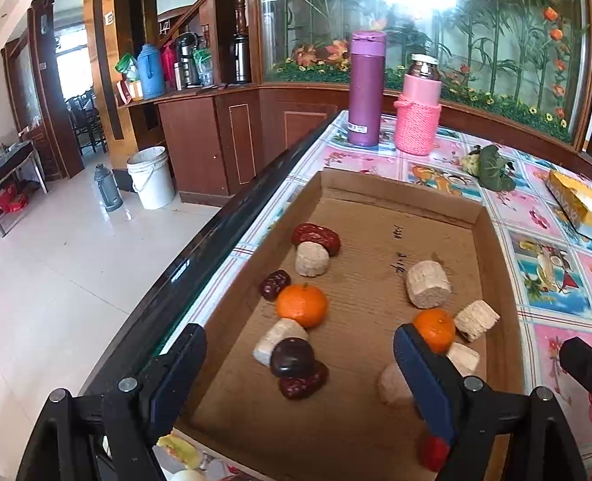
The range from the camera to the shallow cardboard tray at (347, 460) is 122 mm.
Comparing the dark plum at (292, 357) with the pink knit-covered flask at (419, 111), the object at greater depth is the pink knit-covered flask.
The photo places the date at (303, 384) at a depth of 148 mm.
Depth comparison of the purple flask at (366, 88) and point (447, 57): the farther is point (447, 57).
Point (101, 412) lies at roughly 50 mm from the camera.
